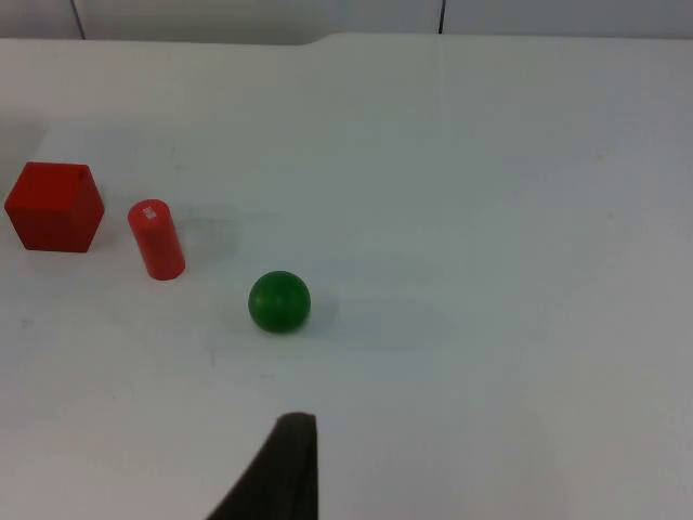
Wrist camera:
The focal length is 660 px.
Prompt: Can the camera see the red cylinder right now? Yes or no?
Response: Yes.

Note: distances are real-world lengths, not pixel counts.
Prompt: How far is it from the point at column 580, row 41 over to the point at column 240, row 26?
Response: I get 37.2 cm.

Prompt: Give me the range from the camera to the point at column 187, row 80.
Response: Roughly 67.1 cm from the viewpoint.

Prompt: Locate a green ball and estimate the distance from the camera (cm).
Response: column 279, row 301, 45.0 cm

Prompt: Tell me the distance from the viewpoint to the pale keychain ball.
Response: I can't tell, because I don't see any pale keychain ball.

